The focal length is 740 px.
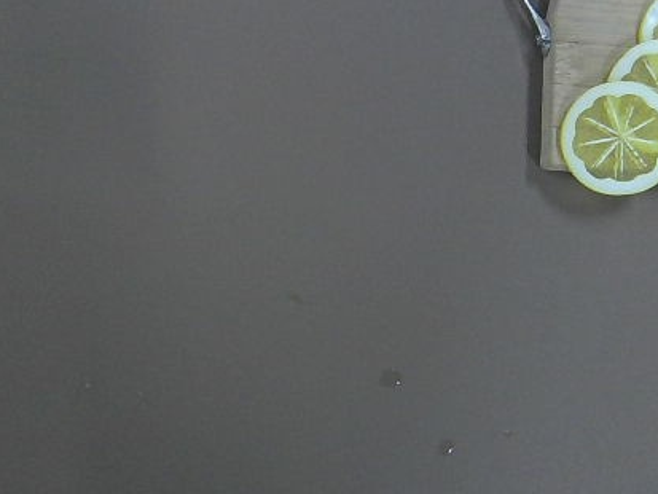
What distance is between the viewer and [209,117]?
38.3cm

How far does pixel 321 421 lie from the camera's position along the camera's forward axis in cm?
38.1

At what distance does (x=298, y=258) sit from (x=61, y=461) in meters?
0.153

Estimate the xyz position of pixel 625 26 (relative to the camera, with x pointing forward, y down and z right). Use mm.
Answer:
(374, -114, 153)

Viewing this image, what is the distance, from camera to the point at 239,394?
1.245ft

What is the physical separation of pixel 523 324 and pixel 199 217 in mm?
177

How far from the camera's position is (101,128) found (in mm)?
380

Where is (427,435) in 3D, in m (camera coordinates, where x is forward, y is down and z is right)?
(0.383, 0.097, 0.051)

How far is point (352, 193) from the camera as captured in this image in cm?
38.4

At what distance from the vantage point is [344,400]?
382 millimetres

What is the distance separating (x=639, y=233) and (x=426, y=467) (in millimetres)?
168

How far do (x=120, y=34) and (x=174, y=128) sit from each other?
55 millimetres

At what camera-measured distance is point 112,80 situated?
38.1cm

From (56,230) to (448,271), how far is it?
200 millimetres

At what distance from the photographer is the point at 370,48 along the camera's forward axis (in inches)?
15.22

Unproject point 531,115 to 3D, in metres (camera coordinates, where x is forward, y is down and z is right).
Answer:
(0.389, -0.070, 0.108)

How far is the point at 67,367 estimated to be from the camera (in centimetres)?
37.7

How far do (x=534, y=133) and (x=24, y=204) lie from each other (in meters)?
0.264
